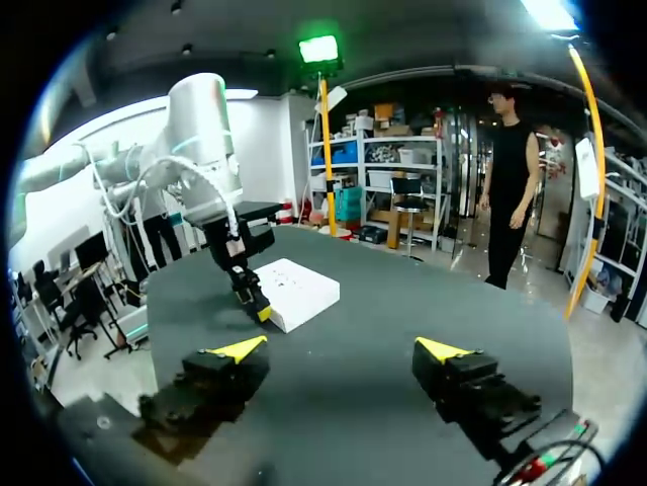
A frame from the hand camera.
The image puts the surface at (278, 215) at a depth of 383 cm.
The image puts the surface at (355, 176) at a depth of 311 cm.
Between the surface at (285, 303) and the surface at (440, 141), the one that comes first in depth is the surface at (285, 303).
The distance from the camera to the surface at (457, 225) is 261 cm.
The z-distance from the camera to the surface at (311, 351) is 32 cm.
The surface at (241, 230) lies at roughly 30 cm from the camera.
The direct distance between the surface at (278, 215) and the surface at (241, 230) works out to 374 cm.
